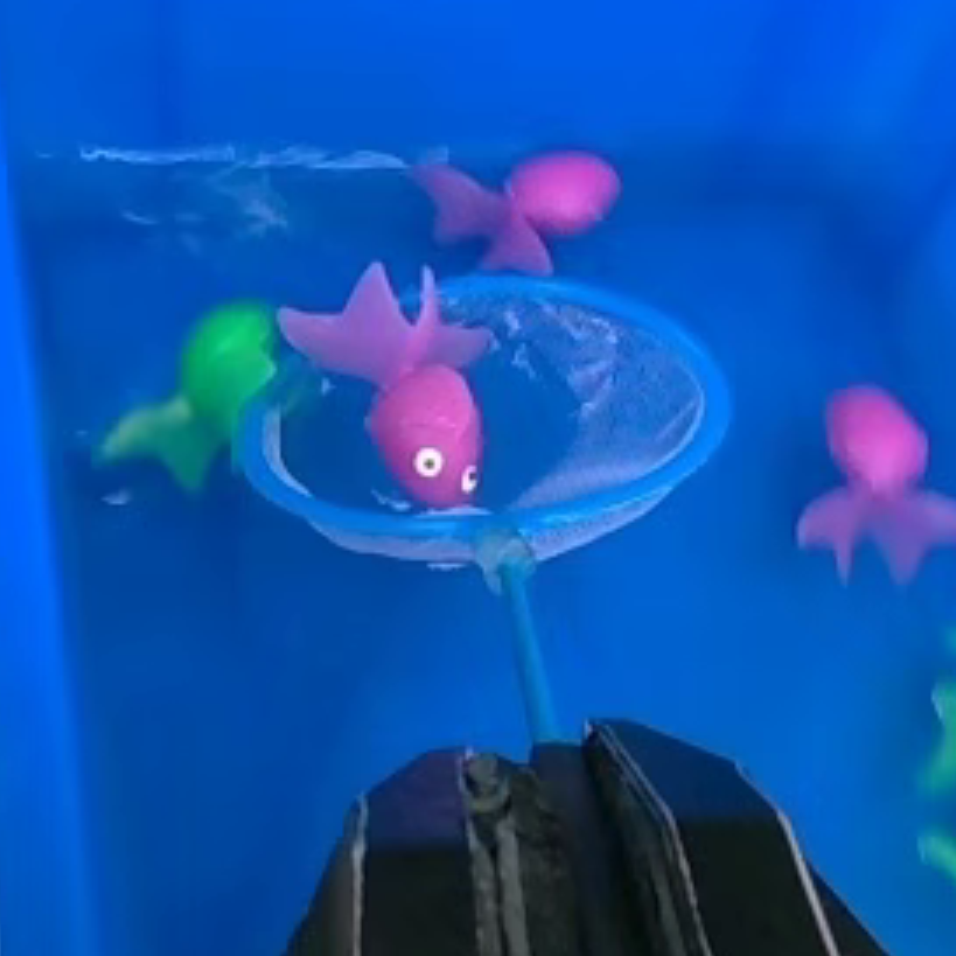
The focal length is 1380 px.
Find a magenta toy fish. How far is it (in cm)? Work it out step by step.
Location: (880, 442)
Edge pixels: (826, 433), (913, 569)
Span in the image = √((913 - 826)² + (569 - 433)²) = 161 px
Real span ≈ 2.9 cm
Distance = focal length · real span / span in the image = 1380 · 2.9 / 161 = 24.9 cm
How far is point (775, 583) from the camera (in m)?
0.232
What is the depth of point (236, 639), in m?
0.213
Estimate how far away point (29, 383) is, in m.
0.162
